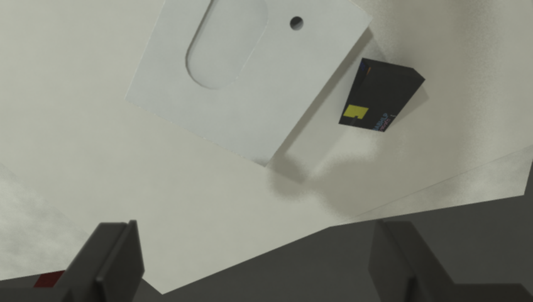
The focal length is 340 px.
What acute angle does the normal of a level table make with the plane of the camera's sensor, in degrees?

57

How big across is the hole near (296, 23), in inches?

0.3

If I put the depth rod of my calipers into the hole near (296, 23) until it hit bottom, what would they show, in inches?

0.6

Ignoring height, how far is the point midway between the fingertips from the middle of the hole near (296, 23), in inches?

1.9

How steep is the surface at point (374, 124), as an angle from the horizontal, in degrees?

22

